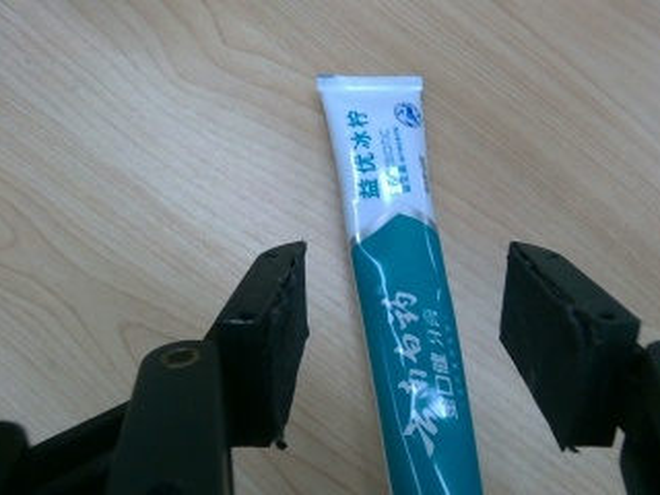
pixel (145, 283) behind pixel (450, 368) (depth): 0.027 m
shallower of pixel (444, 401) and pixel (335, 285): pixel (444, 401)
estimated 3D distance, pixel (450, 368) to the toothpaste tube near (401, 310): 0.026 m
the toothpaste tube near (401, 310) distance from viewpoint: 0.155 m
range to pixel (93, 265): 0.180 m
